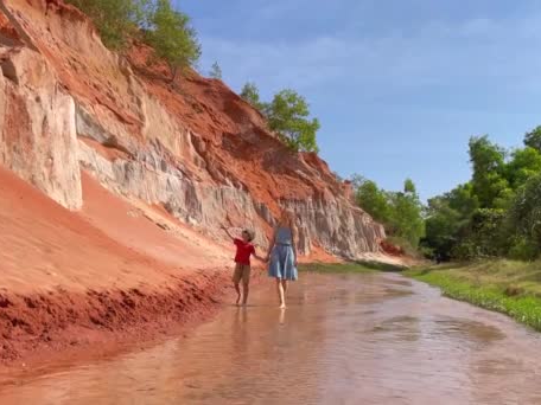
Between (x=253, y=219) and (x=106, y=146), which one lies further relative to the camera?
(x=253, y=219)

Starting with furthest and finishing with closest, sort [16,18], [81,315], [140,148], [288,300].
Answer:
[140,148]
[16,18]
[288,300]
[81,315]

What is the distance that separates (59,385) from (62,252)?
5.46 metres

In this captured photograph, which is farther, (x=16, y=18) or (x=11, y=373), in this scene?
(x=16, y=18)

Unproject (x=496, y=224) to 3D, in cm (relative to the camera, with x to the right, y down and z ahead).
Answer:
(1364, 133, 3915)

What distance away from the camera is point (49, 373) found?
5309mm

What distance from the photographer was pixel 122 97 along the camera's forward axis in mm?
33792

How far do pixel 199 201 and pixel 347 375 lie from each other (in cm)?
2996

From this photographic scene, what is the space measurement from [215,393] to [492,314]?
8652 millimetres

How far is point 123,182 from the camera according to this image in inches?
1079

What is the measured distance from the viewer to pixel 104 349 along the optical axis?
663 centimetres

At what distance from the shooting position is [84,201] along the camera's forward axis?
1964 centimetres

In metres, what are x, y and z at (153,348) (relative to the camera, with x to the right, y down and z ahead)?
(-1.27, 1.59, 6.85)

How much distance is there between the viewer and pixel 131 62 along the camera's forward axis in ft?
156

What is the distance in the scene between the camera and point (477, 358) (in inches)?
264

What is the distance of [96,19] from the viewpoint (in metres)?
40.4

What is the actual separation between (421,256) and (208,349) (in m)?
73.6

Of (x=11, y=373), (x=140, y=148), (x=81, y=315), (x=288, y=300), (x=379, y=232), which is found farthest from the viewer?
(x=379, y=232)

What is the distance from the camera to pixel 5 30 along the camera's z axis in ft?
70.1

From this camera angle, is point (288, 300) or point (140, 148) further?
point (140, 148)

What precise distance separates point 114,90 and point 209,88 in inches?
932

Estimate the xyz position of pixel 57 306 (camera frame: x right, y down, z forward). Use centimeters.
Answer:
(-249, 121, 733)

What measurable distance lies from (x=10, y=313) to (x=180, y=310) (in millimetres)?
4029
